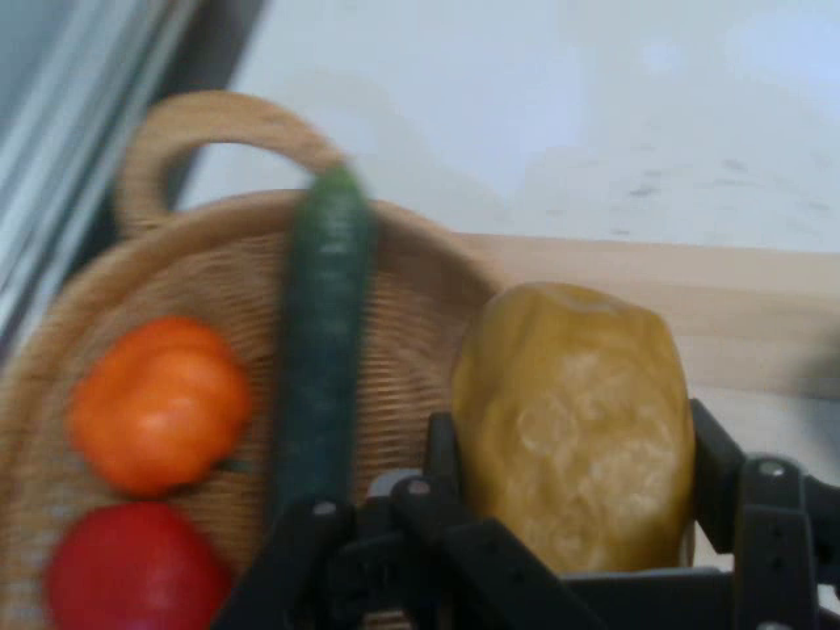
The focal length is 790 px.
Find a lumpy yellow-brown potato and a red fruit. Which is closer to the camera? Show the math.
Lumpy yellow-brown potato: at (574, 420), depth ≈ 15.3 cm
Red fruit: at (131, 571), depth ≈ 31.4 cm
Compare the depths: 15.3 < 31.4
Closer to the camera: lumpy yellow-brown potato
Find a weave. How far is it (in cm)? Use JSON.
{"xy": [79, 328], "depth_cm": 36.9}
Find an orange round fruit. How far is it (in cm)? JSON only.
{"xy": [160, 400], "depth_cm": 33.3}
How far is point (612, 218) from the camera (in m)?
0.400
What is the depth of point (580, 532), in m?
0.146
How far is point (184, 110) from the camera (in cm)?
33.3
